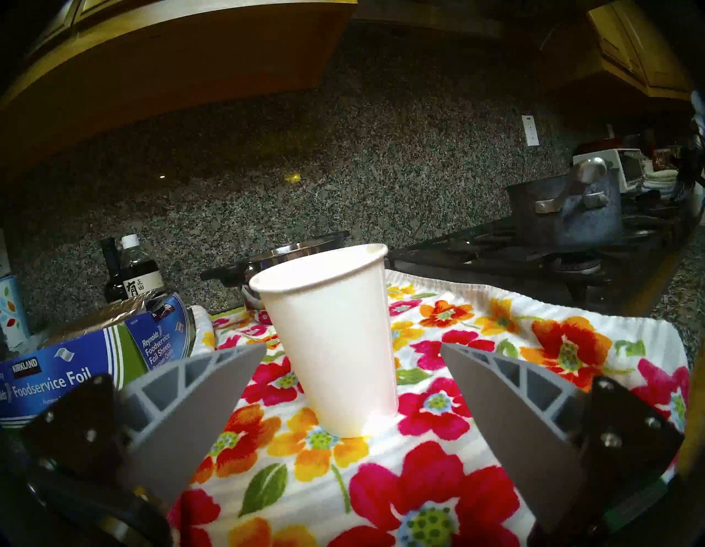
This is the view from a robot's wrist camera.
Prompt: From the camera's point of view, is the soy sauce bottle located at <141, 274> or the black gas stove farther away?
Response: the soy sauce bottle

